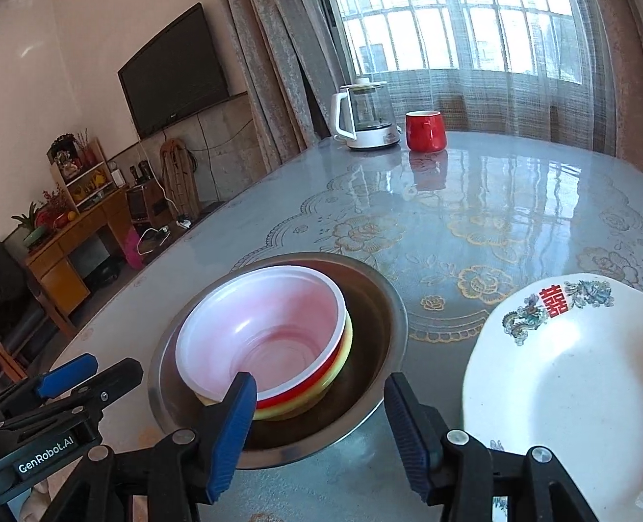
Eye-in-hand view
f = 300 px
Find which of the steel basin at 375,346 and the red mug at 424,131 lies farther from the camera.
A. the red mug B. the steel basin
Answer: A
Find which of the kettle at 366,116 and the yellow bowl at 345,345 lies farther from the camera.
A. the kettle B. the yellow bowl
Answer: A
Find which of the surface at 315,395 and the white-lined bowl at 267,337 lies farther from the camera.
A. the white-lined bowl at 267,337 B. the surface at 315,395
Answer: A
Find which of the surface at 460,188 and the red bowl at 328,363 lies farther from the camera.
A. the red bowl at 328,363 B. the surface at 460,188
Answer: B
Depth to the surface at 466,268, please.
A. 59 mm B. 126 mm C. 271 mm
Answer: C
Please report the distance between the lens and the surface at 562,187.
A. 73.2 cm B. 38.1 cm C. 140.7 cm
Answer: B
